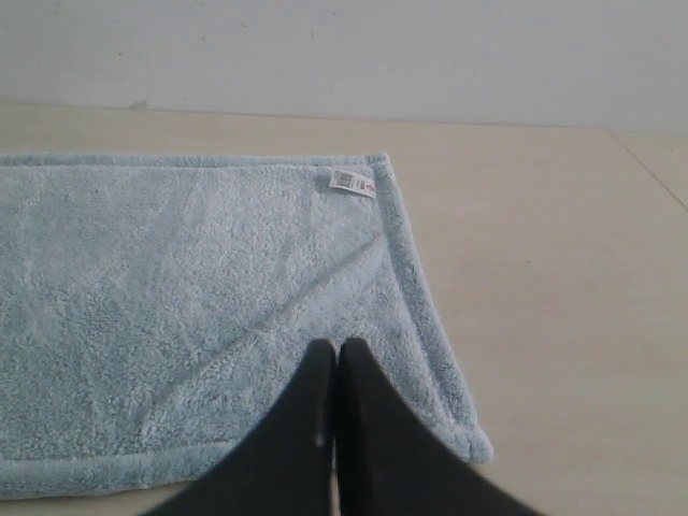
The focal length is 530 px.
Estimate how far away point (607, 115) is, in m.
0.67
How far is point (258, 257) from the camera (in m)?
0.42
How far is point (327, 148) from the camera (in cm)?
59.2
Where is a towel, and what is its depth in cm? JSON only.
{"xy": [182, 311], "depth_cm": 36.9}
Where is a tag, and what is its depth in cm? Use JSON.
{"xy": [352, 182], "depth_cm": 52.5}
